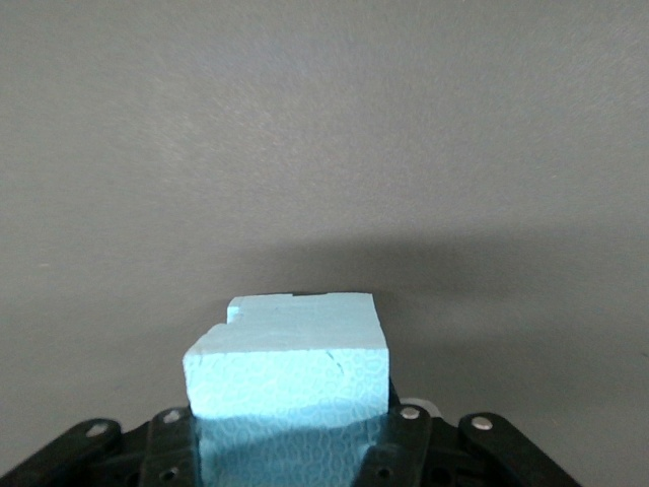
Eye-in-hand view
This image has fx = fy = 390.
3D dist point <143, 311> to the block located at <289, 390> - 10.5 centimeters.
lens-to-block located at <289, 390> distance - 11.6 centimeters.
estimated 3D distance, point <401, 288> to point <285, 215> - 6.3 centimeters.
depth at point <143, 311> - 18.7 centimeters.
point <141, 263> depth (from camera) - 18.4 centimeters.
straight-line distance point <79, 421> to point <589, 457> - 25.1 centimeters.
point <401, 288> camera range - 18.3 centimeters.
